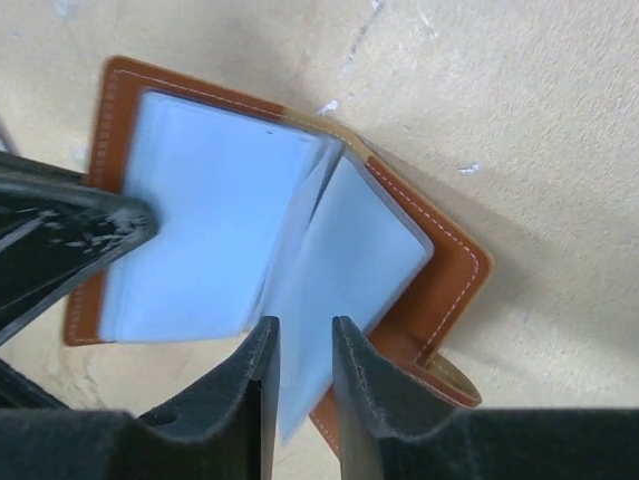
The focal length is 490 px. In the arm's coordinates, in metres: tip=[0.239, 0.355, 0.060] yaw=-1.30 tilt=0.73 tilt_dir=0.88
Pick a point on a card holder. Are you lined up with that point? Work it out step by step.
Card holder: at (407, 334)
Where the gripper would land if it went straight down: (326, 308)
Error right in the picture ~ 0.027 m
Error up in the picture ~ -0.005 m
Picture right, in the arm's axes = (cos(yaw), sin(yaw)) = (cos(-1.30), sin(-1.30)) = (0.267, -0.964)
Picture up, in the arm's axes = (-sin(yaw), cos(yaw)) = (0.964, 0.267)
Move = error right * picture right + error up * picture up = 0.027 * (0.267, -0.964) + (-0.005) * (0.964, 0.267) = (0.002, -0.027) m
Target = tip + move = (0.239, 0.355) + (0.002, -0.027) = (0.241, 0.328) m
Distance to move = sqrt(0.002**2 + (-0.027)**2) = 0.027 m
Lined up (within 0.02 m)? 0.027 >= 0.02, so no
